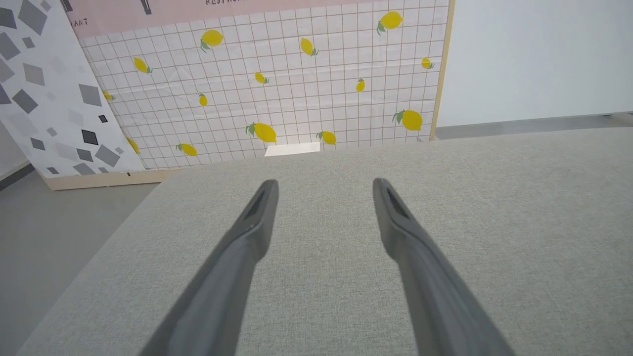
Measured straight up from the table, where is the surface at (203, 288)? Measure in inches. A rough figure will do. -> 7 inches.
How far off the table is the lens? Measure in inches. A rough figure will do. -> 9 inches.
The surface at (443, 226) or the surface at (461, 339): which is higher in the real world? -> The surface at (461, 339).
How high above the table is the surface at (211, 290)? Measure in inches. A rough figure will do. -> 7 inches.
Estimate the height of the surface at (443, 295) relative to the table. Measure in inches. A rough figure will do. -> 6 inches.
